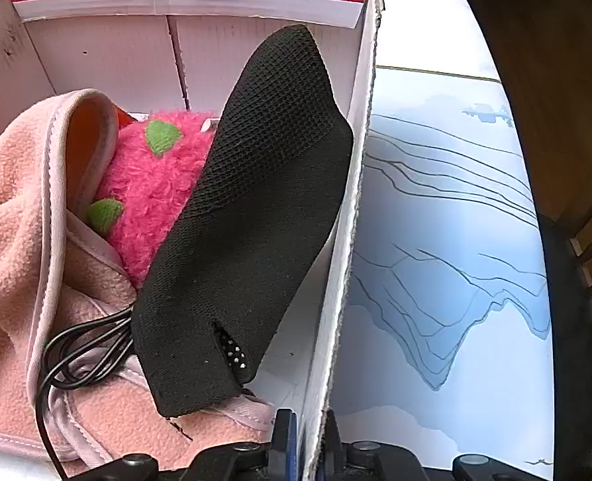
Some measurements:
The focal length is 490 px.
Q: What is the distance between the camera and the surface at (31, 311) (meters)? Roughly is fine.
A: 0.15 m
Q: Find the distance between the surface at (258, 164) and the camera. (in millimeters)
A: 148 mm
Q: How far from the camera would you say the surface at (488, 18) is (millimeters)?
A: 1609 mm
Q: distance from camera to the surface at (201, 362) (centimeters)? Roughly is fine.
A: 16 cm
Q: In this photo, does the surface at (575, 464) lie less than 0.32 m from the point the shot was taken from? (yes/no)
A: no
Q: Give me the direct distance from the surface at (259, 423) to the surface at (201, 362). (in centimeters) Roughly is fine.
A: 3 cm
